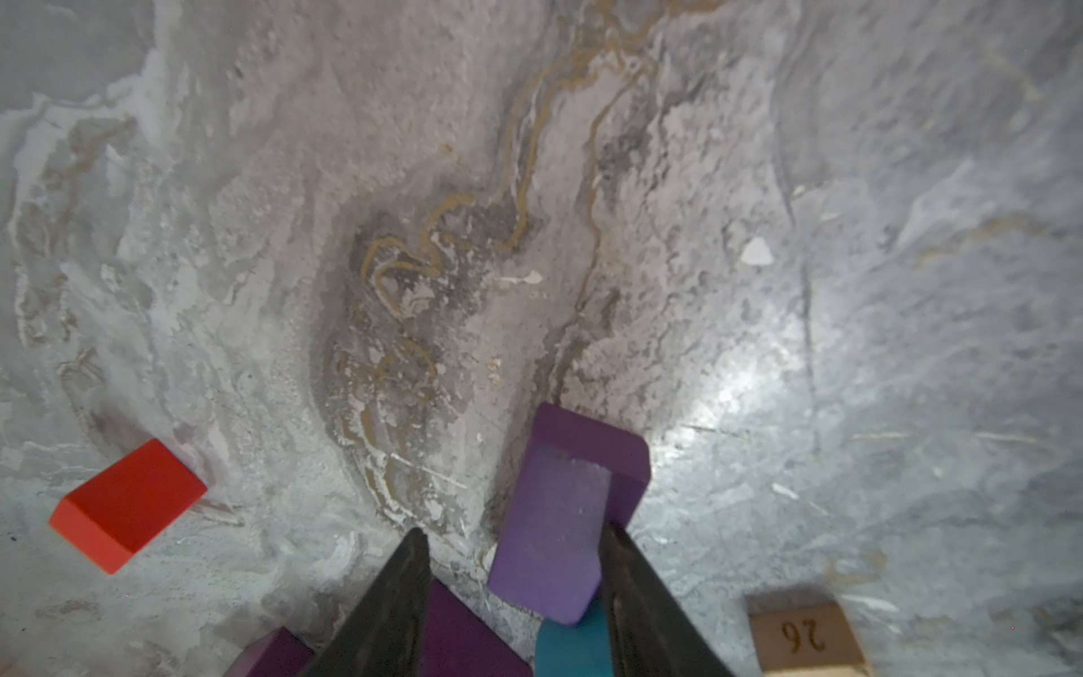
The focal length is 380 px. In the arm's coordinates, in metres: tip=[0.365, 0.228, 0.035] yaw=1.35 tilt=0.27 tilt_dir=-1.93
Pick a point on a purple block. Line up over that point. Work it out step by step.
Purple block: at (563, 515)
Going straight down, the gripper lands at: (529, 524)
Error right in the picture ≈ 0.009 m
Error up in the picture ≈ 0.005 m
Picture right, in the arm's axes = (cos(yaw), sin(yaw)) = (cos(1.35), sin(1.35)) = (0.219, 0.976)
Picture up, in the arm's axes = (-sin(yaw), cos(yaw)) = (-0.976, 0.219)
Move = error right * picture right + error up * picture up = 0.009 * (0.219, 0.976) + 0.005 * (-0.976, 0.219) = (-0.003, 0.010) m
New position = tip + move = (0.365, 0.228) + (-0.003, 0.010) = (0.362, 0.238) m
Distance to move = sqrt((-0.003)^2 + 0.010^2) = 0.010 m
Lined up to begin with (within 0.02 m)? 0.010 < 0.02, so yes
